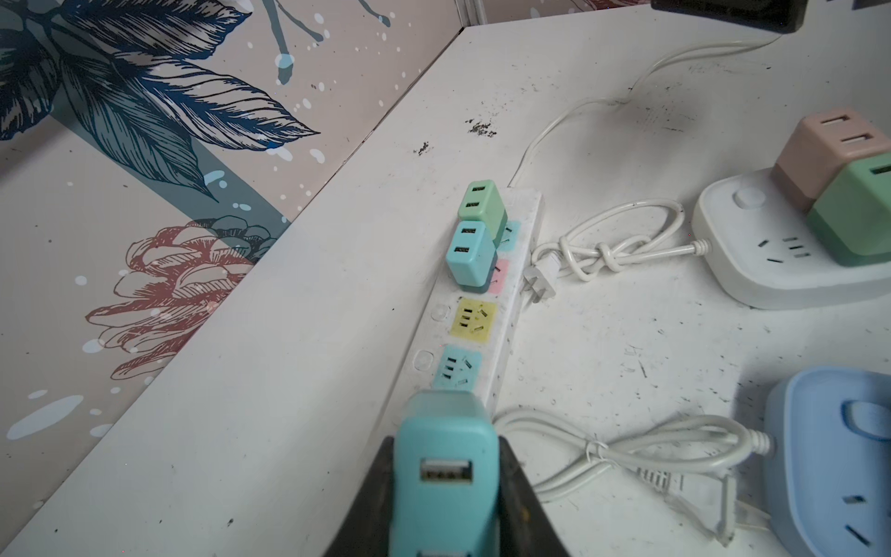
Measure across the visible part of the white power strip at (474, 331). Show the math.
Physical span ≈ 8.1 cm
Endpoints: (423, 310), (509, 345)
Span in the image = √((509 − 423)² + (345 − 310)²) = 93 px
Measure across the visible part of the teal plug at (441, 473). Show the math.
Physical span ≈ 2.5 cm
Endpoints: (394, 472), (498, 475)
Span in the image = √((498 − 394)² + (475 − 472)²) = 104 px
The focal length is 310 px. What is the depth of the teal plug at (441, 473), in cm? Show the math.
Depth = focal length × physical span ÷ span in the image = 310 × 2.5 ÷ 104 = 7.5 cm
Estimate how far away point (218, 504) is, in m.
0.29
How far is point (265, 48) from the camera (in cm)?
45.4
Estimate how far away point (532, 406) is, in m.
0.24
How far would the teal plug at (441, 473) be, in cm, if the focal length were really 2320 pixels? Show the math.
Depth = focal length × physical span ÷ span in the image = 2320 × 2.5 ÷ 104 = 55.8 cm
